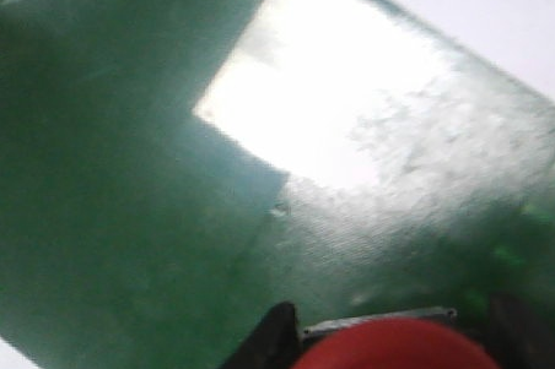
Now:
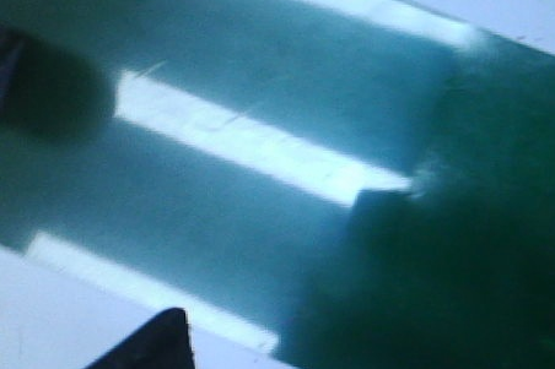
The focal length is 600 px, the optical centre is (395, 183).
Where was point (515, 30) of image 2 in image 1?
out of view
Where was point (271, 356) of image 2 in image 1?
out of view
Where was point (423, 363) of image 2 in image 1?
out of view
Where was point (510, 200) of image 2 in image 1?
out of view
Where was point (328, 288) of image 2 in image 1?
out of view
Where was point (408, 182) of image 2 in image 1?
out of view
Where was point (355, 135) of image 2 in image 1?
out of view
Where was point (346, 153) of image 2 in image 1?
out of view
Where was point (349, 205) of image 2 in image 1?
out of view
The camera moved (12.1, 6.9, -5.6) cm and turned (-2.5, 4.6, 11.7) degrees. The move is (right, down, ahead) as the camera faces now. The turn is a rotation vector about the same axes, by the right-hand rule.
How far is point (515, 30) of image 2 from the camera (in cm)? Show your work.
In image 1: out of view, so can't triangulate
Depth ≈ 29.2 cm
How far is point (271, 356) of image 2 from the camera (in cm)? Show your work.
In image 1: out of view, so can't triangulate
Depth ≈ 22.3 cm
